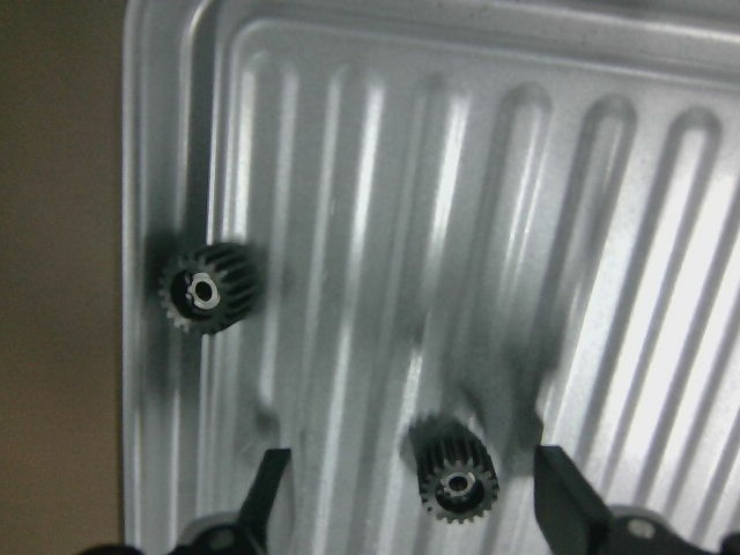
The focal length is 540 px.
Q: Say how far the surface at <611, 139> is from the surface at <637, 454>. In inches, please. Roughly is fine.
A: 4 in.
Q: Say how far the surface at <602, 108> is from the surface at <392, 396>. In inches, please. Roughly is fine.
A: 4 in.
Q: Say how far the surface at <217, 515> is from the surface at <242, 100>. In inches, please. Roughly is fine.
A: 5 in.
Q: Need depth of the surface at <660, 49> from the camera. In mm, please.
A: 123 mm.
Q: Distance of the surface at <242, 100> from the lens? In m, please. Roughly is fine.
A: 0.13 m.
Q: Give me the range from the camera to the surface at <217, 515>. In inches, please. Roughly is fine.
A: 6 in.
